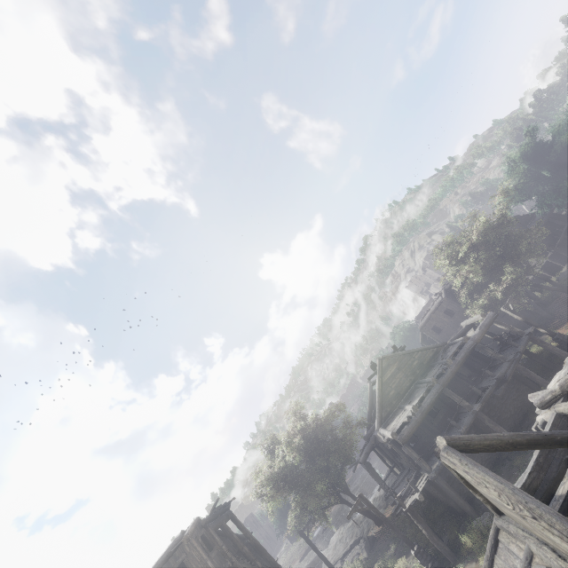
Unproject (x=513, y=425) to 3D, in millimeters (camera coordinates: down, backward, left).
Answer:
(9276, -18609, -15033)

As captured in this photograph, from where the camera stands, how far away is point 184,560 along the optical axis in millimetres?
15938

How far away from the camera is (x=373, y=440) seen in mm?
23344

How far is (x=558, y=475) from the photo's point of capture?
9742 mm

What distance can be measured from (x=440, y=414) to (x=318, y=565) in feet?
136

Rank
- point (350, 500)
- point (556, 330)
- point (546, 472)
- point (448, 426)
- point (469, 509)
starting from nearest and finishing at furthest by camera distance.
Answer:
point (546, 472), point (469, 509), point (448, 426), point (556, 330), point (350, 500)

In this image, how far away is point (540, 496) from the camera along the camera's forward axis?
31.6 ft

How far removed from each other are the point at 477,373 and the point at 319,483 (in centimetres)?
1666

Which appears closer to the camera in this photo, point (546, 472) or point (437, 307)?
point (546, 472)

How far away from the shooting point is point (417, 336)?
71562 millimetres

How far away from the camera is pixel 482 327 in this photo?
20109 millimetres

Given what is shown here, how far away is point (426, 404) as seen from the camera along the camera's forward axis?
59.9 feet

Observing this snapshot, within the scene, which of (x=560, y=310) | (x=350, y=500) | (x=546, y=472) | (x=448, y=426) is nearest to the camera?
(x=546, y=472)

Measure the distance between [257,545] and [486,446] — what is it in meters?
21.3

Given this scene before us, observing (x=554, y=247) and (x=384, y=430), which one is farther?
(x=554, y=247)

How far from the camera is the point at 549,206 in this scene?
33594 millimetres

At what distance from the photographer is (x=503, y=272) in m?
26.2

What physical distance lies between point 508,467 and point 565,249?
31.1 metres

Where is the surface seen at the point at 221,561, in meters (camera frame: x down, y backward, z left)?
(16.48, -16.88, 3.72)

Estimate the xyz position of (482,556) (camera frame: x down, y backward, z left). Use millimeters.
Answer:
(12372, -12875, -8992)

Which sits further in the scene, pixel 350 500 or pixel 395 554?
pixel 350 500

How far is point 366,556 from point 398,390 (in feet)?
49.0

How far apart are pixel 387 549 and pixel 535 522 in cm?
2260
